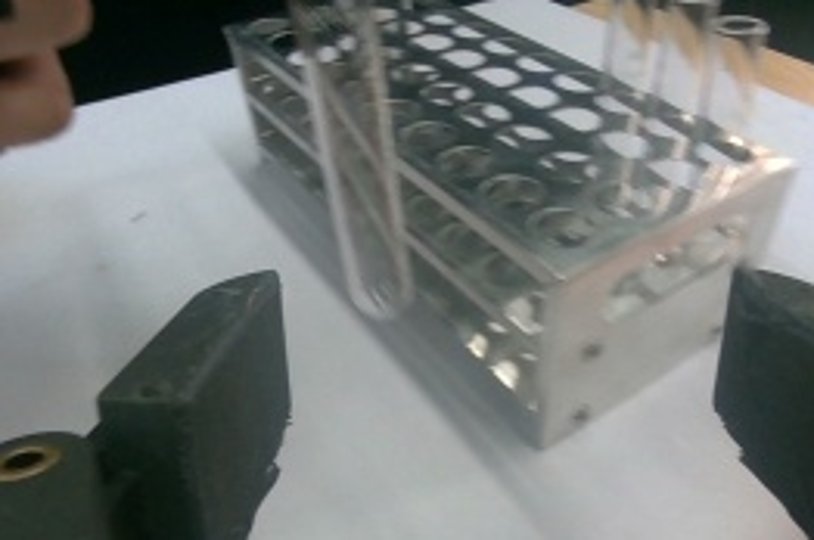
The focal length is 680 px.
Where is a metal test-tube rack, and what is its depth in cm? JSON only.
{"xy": [573, 271], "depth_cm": 17.9}
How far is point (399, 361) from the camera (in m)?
0.26
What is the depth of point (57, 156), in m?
0.38
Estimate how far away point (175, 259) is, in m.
0.31
